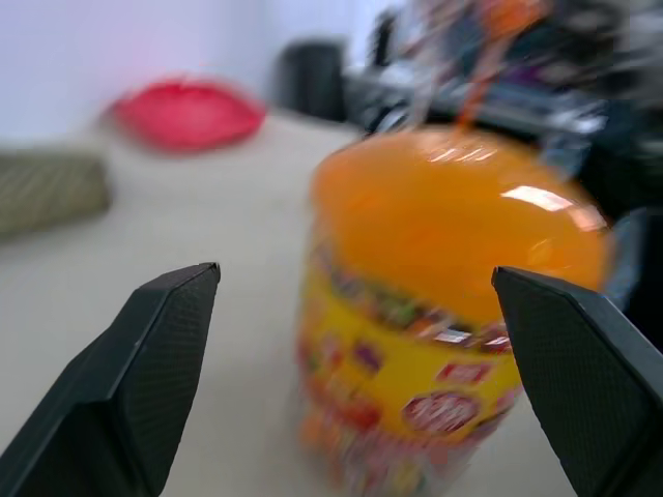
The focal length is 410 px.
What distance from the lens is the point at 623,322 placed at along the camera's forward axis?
2.60 inches

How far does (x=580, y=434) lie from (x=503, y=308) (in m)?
0.04

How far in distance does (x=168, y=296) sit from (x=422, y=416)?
14.1cm

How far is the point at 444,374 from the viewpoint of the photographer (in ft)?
0.52

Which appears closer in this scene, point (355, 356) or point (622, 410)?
point (622, 410)

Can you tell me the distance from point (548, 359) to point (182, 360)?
6.9 centimetres

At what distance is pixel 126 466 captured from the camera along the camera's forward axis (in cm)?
6.1

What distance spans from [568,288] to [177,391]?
0.247 ft

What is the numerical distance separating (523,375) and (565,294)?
0.077ft

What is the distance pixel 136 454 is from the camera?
0.199 ft

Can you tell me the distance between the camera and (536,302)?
0.273 feet

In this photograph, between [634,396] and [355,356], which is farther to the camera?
[355,356]

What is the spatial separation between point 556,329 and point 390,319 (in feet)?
0.27

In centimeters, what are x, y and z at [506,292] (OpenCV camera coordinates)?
(4.3, 1.1, 9.9)

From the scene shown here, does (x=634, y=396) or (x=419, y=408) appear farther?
(x=419, y=408)

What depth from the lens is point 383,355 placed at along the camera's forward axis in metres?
0.16

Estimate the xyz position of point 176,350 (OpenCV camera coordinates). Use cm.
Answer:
(-2.8, 1.9, 7.4)

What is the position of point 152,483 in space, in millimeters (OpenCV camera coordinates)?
(-29, 38, 65)

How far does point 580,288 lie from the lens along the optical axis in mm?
76

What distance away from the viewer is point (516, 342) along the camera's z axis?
0.09 meters

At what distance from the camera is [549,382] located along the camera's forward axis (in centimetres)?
7.6
